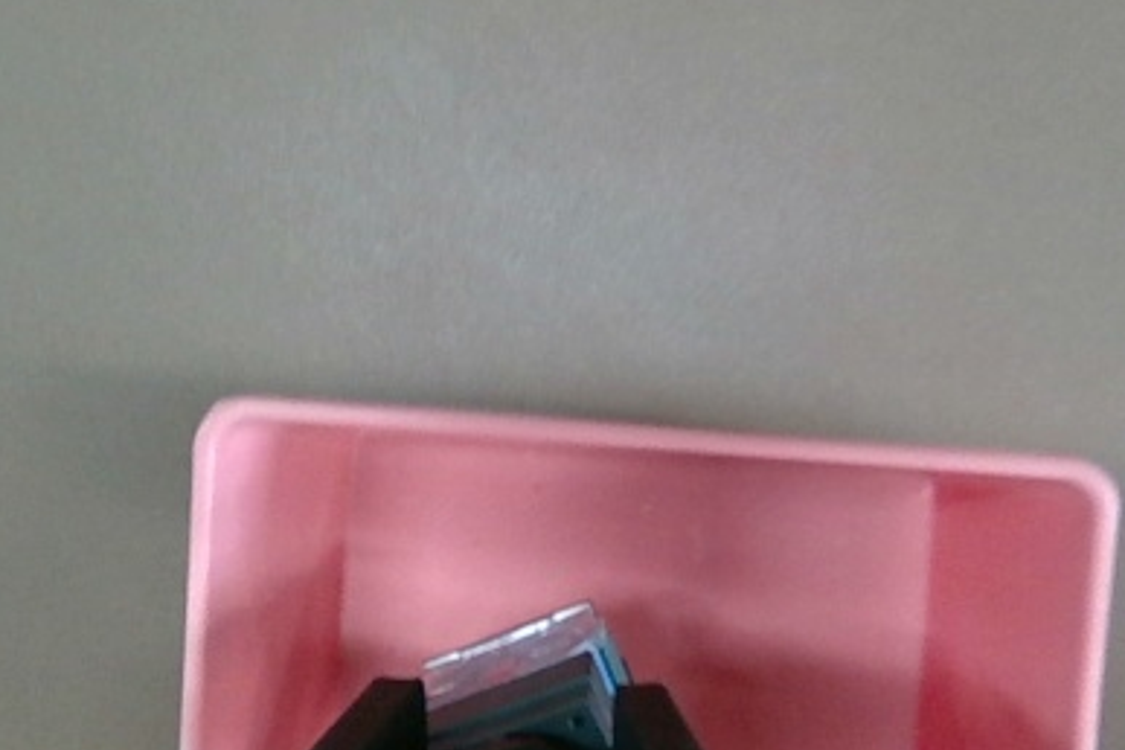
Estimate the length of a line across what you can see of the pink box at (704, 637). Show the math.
True size ≈ 14.3 cm
Edge pixels: (190, 598), (1100, 668)
Apparent size = sqrt((1100 - 190)^2 + (668 - 598)^2) = 913 px
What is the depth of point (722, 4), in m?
0.244
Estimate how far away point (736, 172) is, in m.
0.244
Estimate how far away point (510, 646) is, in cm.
17.3
